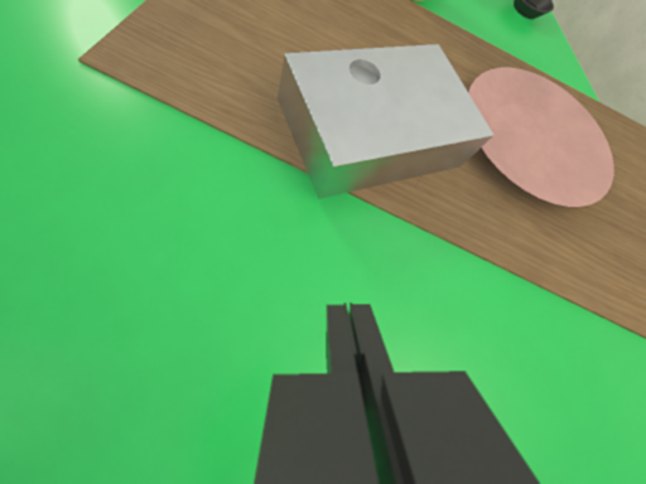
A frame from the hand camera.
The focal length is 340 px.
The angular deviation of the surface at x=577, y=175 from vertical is 65 deg.
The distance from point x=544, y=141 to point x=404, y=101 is 18 centimeters.
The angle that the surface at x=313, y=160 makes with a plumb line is 0 deg.
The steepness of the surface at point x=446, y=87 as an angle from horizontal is 0 deg.
